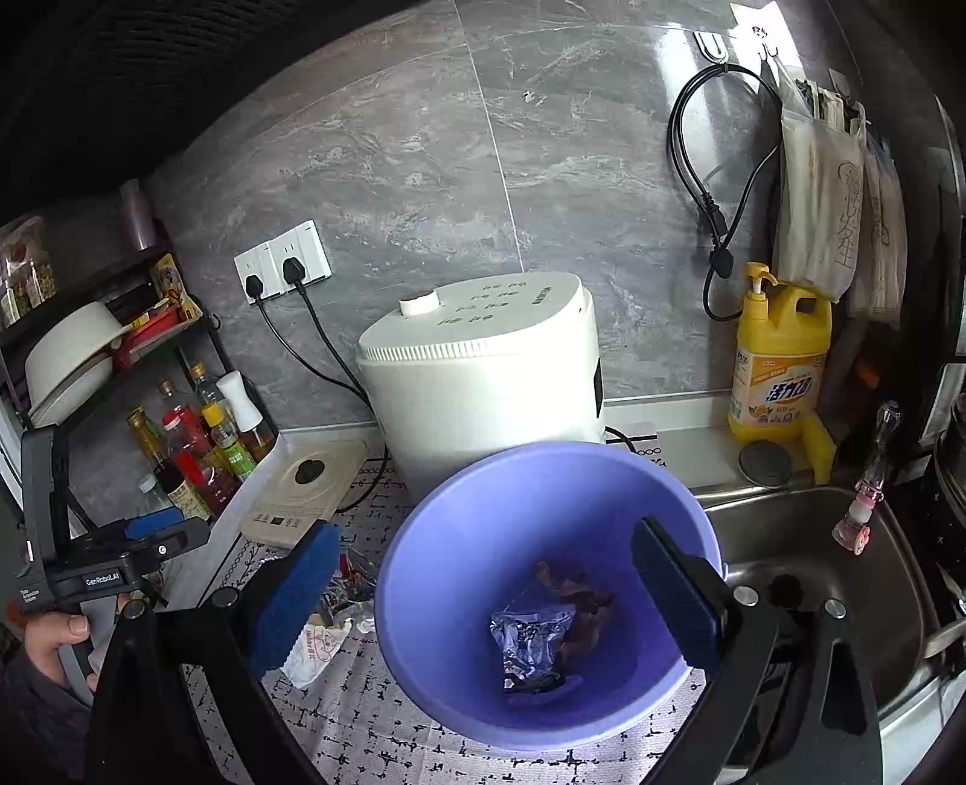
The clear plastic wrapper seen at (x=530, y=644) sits 10.6 inches from the camera.
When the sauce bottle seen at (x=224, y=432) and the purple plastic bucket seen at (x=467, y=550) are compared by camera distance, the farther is the sauce bottle.
